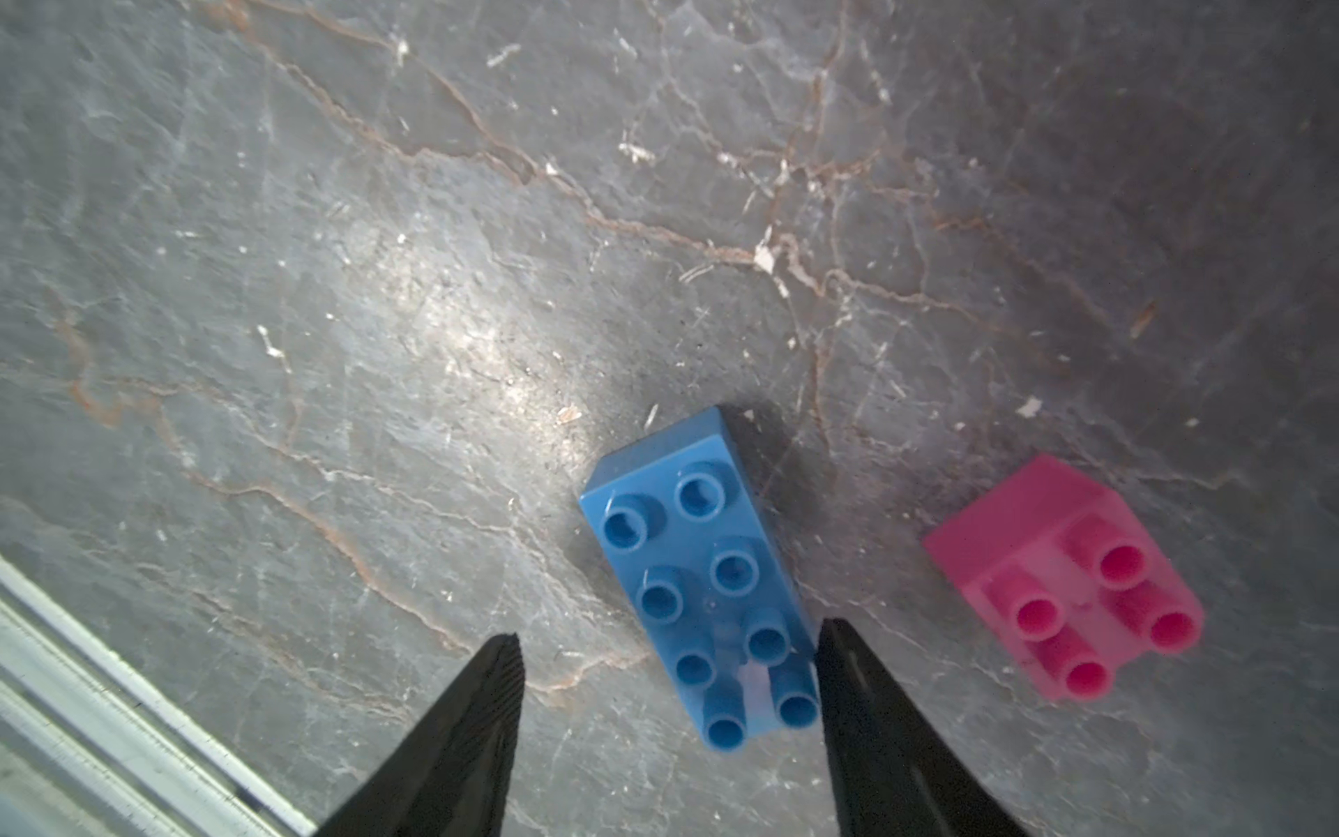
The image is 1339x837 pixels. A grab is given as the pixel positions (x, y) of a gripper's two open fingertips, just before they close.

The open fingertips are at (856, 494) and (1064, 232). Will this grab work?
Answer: No

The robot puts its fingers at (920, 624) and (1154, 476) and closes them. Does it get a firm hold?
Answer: Yes

